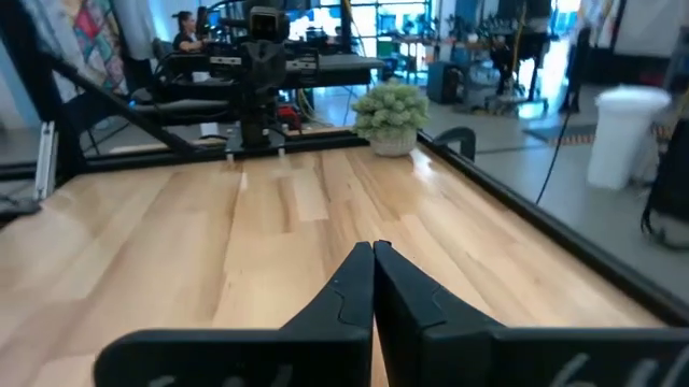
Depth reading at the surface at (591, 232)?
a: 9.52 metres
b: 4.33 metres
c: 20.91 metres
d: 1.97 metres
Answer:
d: 1.97 metres
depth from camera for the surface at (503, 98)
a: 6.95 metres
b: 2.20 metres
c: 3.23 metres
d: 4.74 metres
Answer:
d: 4.74 metres
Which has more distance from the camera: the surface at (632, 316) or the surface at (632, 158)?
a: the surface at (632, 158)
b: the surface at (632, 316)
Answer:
a: the surface at (632, 158)
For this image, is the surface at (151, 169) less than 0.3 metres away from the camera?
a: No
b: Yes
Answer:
a: No
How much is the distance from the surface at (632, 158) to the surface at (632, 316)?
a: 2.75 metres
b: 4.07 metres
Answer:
a: 2.75 metres
